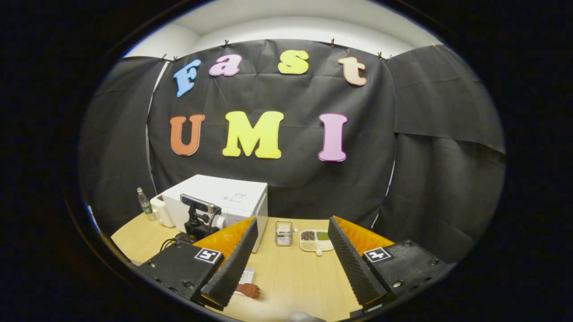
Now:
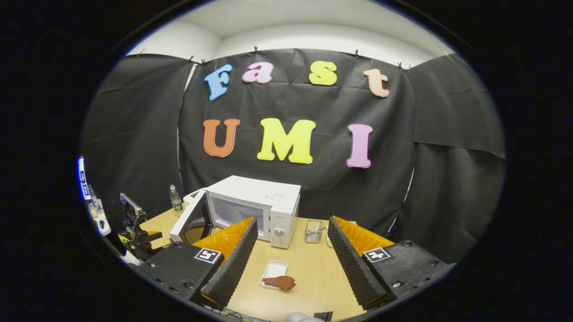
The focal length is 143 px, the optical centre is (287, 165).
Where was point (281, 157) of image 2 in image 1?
[247, 153]
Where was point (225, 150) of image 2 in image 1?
[191, 147]
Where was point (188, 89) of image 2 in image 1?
[158, 87]
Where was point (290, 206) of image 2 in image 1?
[250, 207]
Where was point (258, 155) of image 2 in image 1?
[224, 152]
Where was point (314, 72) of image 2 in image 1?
[284, 61]
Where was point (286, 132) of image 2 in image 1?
[252, 125]
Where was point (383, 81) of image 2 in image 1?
[360, 69]
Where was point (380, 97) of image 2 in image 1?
[356, 85]
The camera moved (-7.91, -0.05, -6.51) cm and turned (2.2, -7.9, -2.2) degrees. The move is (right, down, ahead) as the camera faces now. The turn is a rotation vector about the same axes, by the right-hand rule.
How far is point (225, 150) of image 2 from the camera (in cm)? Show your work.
Same point in image 1: (191, 147)
Lens distortion: too large to triangulate
Estimated depth ≈ 92.8 cm
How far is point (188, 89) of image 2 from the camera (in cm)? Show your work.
Same point in image 1: (158, 87)
Lens distortion: too large to triangulate
Estimated depth ≈ 84.2 cm
